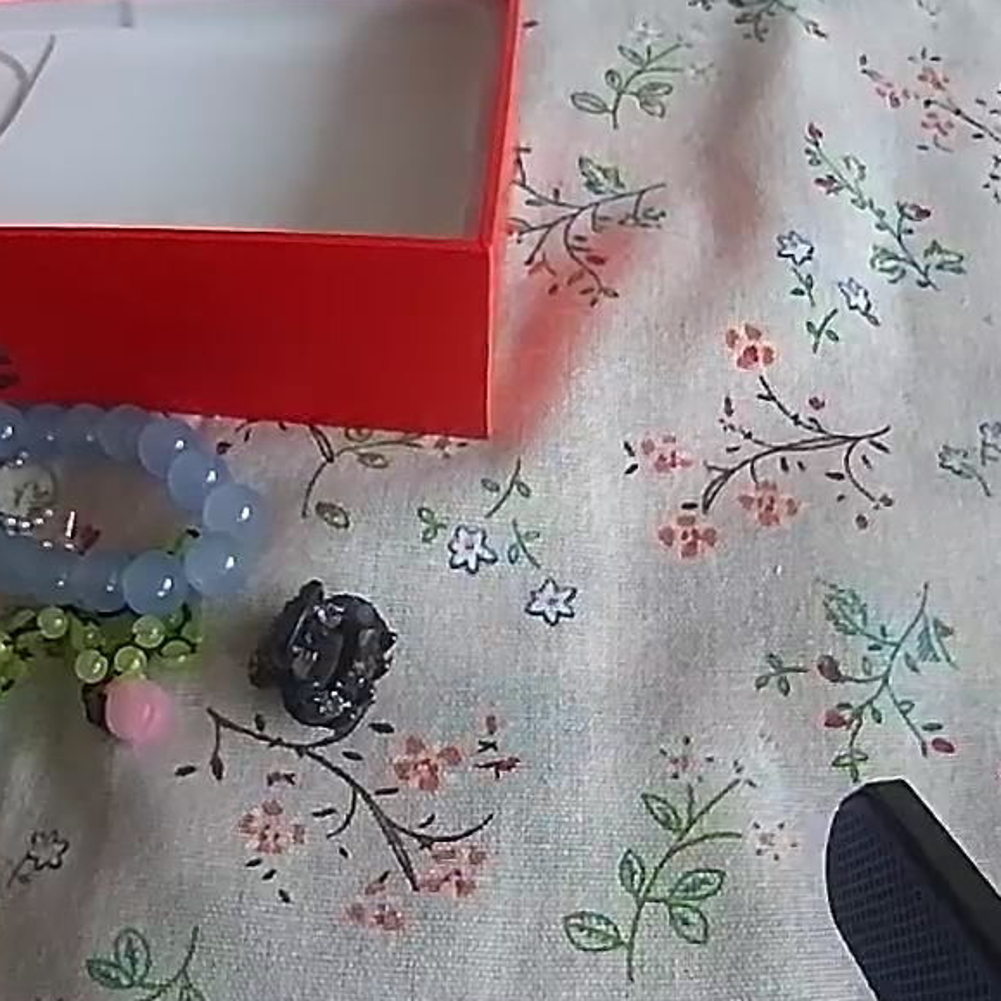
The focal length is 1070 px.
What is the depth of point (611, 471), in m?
0.208
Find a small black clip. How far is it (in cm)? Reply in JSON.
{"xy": [331, 645], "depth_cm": 18.1}
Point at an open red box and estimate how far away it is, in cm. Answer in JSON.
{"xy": [149, 317], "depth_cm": 18.9}
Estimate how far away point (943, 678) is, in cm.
18.6
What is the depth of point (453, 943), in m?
0.162
